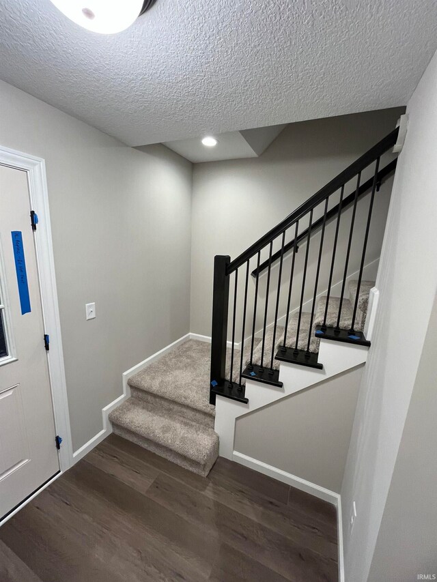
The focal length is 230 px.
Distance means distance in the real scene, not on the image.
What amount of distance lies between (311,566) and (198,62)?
8.41ft

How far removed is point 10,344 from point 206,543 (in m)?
1.63

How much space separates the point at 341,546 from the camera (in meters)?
1.33

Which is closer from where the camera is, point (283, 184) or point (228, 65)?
point (228, 65)

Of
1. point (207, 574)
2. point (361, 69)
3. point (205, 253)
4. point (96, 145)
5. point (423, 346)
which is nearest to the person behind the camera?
point (423, 346)

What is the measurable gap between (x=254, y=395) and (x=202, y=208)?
2.14 m

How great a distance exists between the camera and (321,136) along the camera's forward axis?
219 centimetres

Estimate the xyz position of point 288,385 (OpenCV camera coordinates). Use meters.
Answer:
(0.48, 0.64, 1.58)

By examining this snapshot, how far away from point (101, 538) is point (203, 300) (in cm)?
218

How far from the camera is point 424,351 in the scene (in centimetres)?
69

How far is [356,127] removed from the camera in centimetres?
208

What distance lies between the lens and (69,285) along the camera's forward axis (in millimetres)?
1600

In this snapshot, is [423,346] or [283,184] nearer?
[423,346]

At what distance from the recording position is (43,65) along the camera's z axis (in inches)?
40.7

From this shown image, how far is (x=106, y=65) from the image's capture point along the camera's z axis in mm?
1010

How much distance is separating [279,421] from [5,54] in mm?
2465

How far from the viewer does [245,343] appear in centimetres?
279

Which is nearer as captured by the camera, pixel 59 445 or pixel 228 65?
pixel 228 65

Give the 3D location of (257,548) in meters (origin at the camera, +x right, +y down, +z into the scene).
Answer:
(0.22, 1.49, 1.33)

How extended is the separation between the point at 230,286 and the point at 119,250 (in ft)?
4.50

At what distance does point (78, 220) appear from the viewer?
1601 millimetres

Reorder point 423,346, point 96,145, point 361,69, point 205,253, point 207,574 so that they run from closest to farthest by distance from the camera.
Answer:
point 423,346 → point 361,69 → point 207,574 → point 96,145 → point 205,253

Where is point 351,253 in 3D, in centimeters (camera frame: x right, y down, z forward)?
(128, -36, 222)
